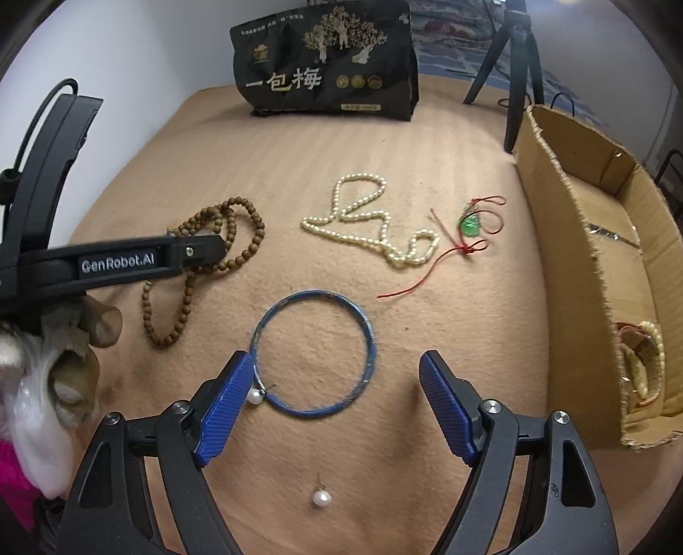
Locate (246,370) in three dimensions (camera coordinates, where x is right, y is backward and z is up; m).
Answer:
(-0.039, -0.106, -0.038)

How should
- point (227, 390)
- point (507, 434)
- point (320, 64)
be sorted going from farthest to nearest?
point (320, 64)
point (227, 390)
point (507, 434)

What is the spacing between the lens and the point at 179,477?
42 millimetres

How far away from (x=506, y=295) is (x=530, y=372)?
1.92 inches

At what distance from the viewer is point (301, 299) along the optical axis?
6.04 inches

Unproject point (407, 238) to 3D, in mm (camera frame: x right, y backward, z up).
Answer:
(46, -164, 29)

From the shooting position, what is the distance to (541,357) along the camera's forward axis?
0.112m

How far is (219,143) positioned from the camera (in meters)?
0.278

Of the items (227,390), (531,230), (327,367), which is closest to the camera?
(227,390)

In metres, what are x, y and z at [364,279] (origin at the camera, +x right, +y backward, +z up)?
(0.017, -0.154, 0.002)

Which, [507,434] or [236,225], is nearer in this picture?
[507,434]

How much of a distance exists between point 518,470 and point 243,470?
147 mm

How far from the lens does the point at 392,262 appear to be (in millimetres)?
157

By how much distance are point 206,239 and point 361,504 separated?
17.5cm

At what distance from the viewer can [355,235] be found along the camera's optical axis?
0.562 feet

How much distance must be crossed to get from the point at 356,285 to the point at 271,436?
9.7 cm

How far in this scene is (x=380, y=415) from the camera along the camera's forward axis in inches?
4.56

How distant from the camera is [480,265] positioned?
147 millimetres

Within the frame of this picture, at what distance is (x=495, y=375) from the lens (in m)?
0.114

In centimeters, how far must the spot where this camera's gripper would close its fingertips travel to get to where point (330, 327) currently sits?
1.8

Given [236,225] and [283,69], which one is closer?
[236,225]

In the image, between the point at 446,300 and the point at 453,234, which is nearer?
the point at 446,300

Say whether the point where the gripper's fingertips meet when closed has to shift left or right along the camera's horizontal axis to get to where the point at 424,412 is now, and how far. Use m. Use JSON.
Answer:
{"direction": "right", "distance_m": 0.042}

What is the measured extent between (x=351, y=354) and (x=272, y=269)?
0.076 m

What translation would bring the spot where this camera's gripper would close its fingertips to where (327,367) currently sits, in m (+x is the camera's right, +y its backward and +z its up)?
(-0.006, -0.002, -0.007)

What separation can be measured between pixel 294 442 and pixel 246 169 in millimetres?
238

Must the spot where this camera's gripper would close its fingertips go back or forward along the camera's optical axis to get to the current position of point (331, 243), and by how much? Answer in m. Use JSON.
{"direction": "forward", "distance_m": 0.041}
